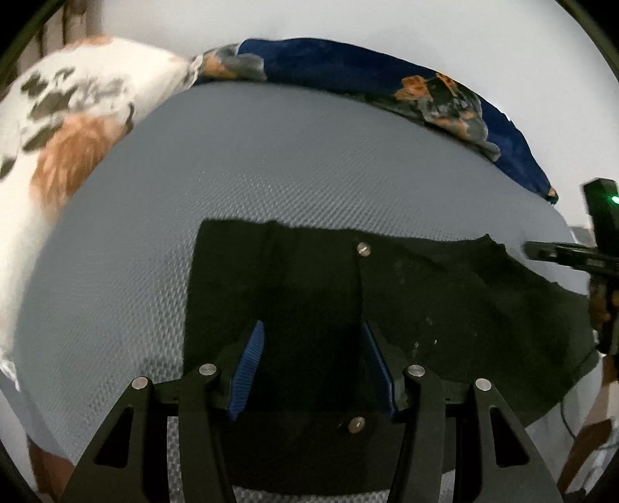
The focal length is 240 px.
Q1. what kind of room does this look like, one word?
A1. Bedroom

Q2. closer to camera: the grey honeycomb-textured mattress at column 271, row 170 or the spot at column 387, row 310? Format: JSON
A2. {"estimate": "spot at column 387, row 310"}

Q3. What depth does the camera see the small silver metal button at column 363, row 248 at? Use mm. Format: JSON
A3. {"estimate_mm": 174}

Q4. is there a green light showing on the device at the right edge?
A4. Yes, a small one

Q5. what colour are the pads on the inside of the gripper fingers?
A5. Blue

